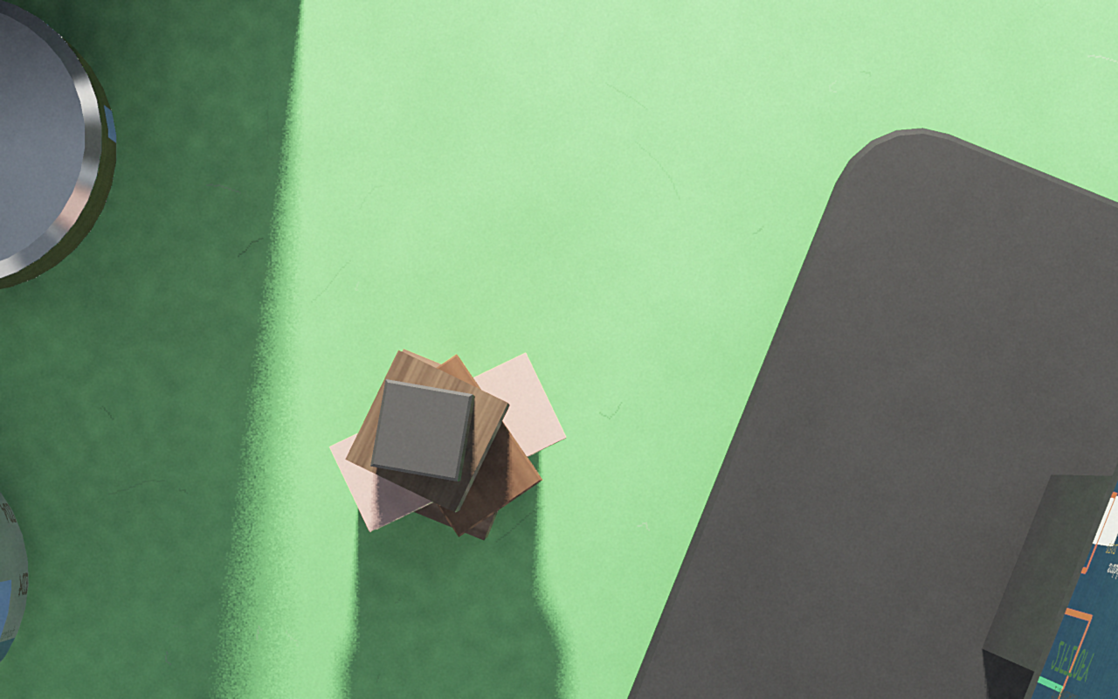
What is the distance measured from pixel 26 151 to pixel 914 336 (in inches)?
10.37

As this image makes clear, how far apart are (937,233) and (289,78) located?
0.652 ft

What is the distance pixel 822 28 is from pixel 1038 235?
0.089 meters

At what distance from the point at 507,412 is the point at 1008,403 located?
160 mm

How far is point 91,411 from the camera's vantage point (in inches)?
31.70

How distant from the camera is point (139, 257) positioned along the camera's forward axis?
2.648 ft

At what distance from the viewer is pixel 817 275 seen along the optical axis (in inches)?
31.37

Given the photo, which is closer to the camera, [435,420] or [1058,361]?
[435,420]

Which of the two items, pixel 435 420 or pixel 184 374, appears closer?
pixel 435 420

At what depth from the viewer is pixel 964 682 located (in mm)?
792

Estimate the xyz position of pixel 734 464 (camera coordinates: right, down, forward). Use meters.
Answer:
(0.052, 0.034, 0.794)

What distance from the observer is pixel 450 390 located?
2.236ft

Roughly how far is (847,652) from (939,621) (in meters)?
0.028

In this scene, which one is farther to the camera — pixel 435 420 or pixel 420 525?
pixel 420 525

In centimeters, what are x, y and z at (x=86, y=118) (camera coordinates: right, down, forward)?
(-13.6, -6.6, 77.4)

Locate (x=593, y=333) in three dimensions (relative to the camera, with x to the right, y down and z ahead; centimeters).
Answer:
(1.0, -0.5, 80.6)

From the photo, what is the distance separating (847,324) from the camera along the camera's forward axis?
79.6 centimetres

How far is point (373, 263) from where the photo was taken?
31.77 inches

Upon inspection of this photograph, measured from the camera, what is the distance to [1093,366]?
79.6 cm

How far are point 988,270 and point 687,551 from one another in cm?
12.1

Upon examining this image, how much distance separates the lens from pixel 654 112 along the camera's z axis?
809 millimetres
